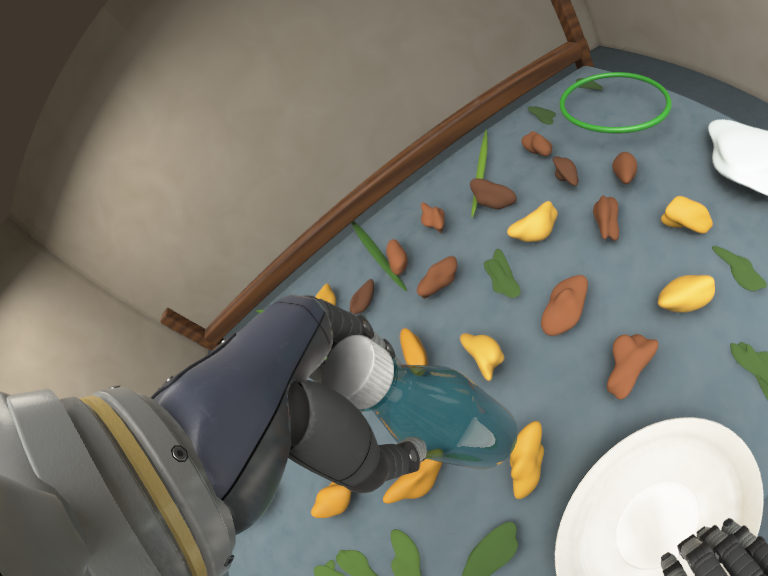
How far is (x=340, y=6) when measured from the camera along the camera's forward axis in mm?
1424

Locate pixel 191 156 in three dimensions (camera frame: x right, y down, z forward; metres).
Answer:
(-1.341, -0.916, 1.791)

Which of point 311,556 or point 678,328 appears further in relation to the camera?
point 311,556

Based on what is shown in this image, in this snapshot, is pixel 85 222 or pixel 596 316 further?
pixel 85 222

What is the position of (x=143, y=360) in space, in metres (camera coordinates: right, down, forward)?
(-2.134, 0.643, 2.193)

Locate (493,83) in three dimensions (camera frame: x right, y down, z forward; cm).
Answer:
(85.1, -159.0, 200.4)

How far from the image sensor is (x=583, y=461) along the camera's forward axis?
306 millimetres

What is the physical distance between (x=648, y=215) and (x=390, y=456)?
56.2cm

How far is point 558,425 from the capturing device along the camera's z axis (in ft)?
1.156

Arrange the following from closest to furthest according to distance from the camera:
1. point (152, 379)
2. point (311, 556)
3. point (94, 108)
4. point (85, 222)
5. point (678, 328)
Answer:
point (678, 328), point (311, 556), point (94, 108), point (85, 222), point (152, 379)

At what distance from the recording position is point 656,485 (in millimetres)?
223

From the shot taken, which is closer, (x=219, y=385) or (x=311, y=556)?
(x=219, y=385)

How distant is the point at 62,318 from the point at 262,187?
80.45 inches

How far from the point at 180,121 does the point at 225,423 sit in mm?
2333

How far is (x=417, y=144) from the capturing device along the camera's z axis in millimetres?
792

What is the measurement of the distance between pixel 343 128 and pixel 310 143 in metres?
0.253

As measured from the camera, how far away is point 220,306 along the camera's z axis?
8.816ft

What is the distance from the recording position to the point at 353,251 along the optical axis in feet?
2.766

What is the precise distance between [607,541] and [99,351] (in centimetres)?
306.1

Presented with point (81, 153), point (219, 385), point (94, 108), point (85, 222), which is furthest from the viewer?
point (85, 222)

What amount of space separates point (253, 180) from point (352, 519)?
219.0 cm

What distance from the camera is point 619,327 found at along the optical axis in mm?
362

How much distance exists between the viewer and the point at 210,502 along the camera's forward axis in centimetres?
4.9
